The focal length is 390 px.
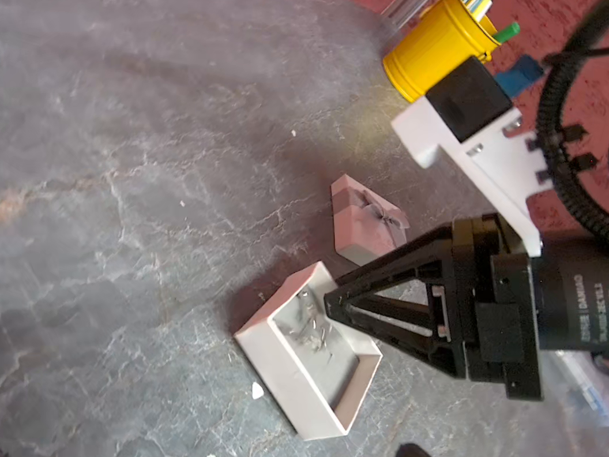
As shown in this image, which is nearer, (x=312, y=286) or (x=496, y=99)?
(x=496, y=99)

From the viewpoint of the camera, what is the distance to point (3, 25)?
0.214 m

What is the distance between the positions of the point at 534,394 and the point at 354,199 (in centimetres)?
20.1

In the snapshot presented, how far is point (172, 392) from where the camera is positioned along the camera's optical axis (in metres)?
0.190

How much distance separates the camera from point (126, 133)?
24.5 cm

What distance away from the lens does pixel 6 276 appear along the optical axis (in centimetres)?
15.4

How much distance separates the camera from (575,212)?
222 millimetres

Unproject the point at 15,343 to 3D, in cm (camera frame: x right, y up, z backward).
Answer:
(-12.8, -4.8, -14.6)

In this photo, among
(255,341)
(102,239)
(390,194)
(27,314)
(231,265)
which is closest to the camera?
(27,314)

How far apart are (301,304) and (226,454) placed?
96 mm

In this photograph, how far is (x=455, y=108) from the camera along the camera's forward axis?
0.717 ft

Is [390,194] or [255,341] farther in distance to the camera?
[390,194]

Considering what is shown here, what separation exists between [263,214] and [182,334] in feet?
0.401

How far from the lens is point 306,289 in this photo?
26.0 centimetres

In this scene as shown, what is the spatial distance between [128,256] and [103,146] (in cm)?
7.3

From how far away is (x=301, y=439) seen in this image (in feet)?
0.771

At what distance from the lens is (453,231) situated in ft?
0.799

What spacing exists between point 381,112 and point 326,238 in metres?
0.276

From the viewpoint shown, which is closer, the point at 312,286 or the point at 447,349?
the point at 447,349

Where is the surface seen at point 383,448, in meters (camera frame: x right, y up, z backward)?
(0.050, -0.140, -0.281)

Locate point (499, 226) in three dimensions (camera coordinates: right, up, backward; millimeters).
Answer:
(101, 0, -248)

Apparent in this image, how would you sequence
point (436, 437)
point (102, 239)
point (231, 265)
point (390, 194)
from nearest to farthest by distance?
point (102, 239), point (231, 265), point (436, 437), point (390, 194)

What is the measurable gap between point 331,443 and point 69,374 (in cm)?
16.6
